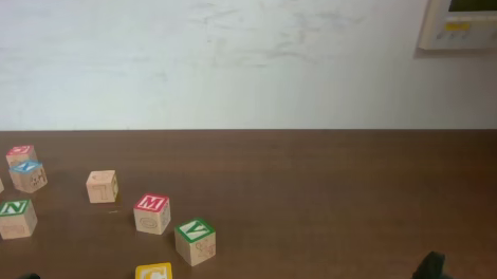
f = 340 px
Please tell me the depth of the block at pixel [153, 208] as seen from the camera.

368mm

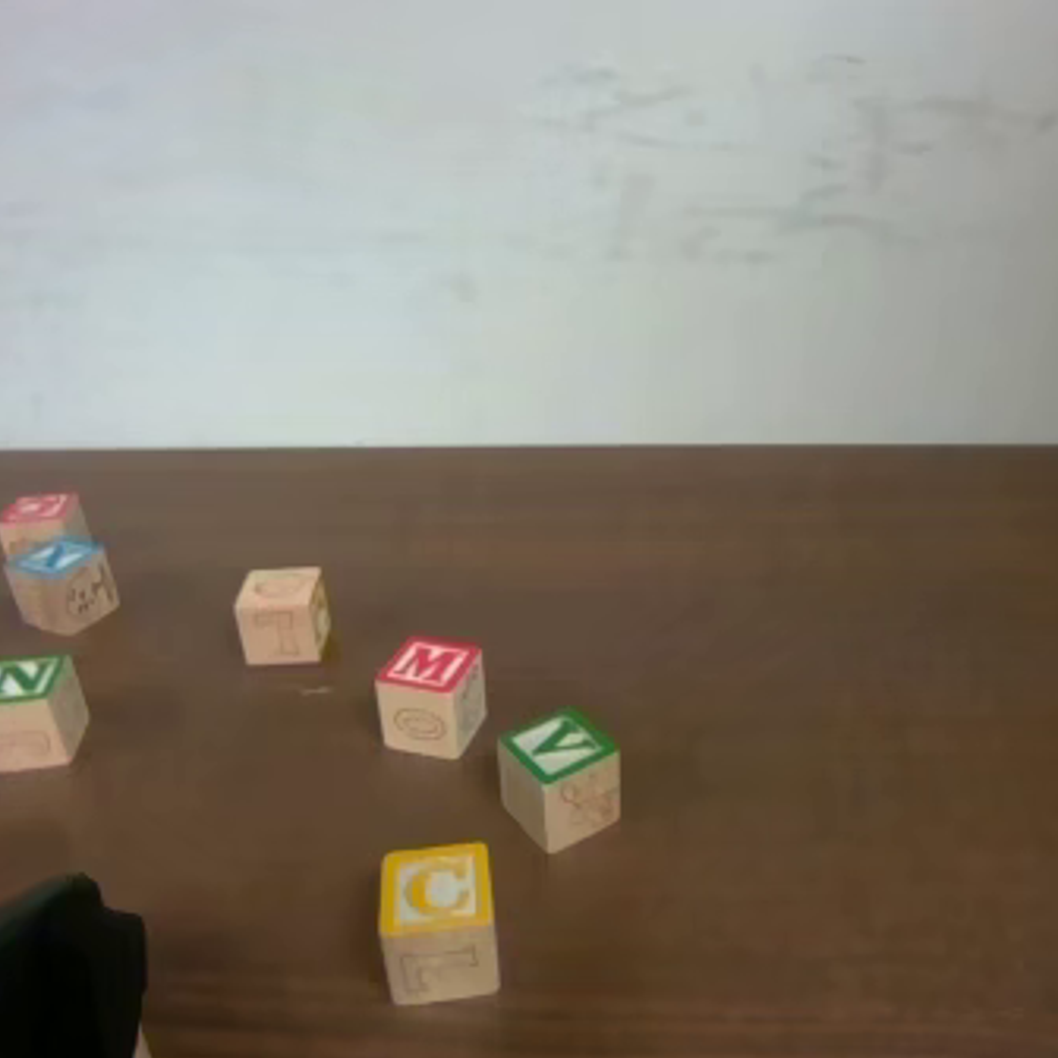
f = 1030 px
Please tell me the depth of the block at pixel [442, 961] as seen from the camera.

282mm

